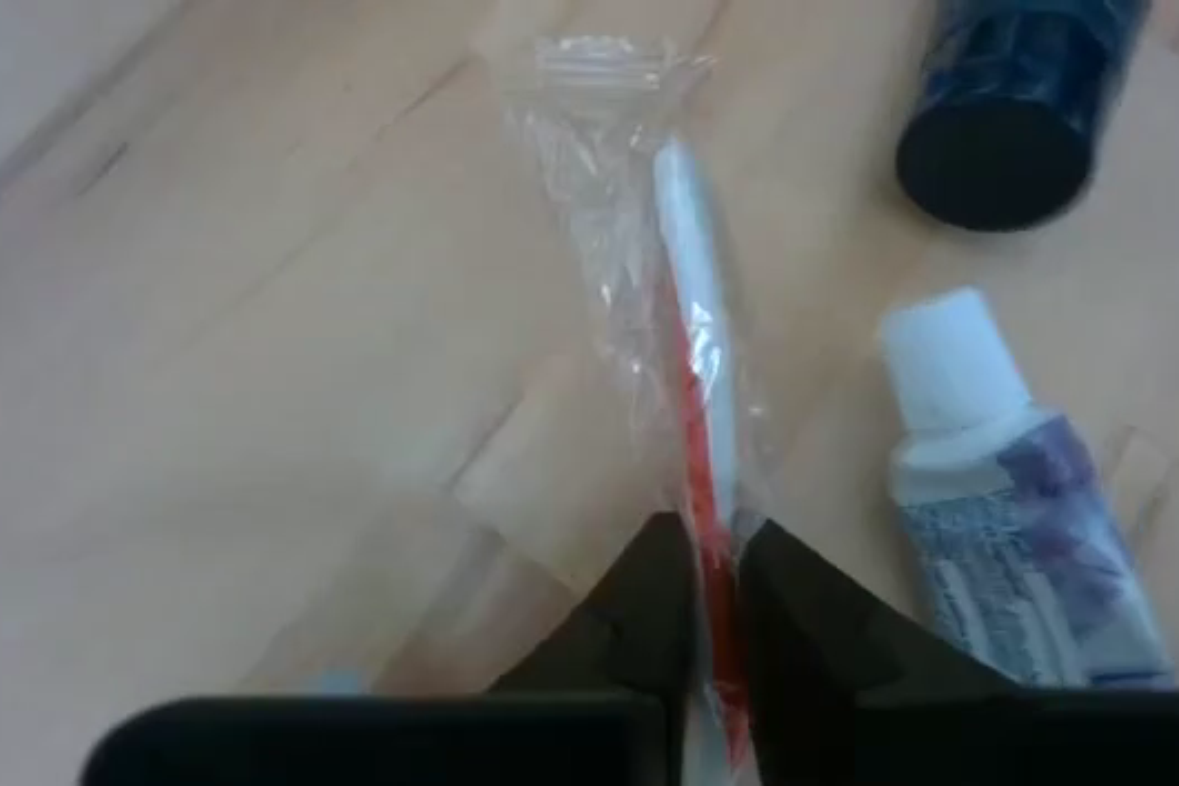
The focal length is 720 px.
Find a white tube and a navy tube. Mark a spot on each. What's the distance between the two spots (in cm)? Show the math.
White tube: pixel (1004, 522), depth ≈ 9.6 cm
Navy tube: pixel (1022, 101), depth ≈ 10.1 cm
Gap in the image plane ≈ 5.9 cm
Depth gap = 10.1 − 9.6 = 0.5 cm
Total distance = √(gap in the image plane² + depth gap²) = √(5.9² + 0.5²) = 5.9 cm
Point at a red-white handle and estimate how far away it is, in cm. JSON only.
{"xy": [676, 265], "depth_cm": 11.7}
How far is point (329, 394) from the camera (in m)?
0.113
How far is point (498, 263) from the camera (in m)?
0.118
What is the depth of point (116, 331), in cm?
11.1
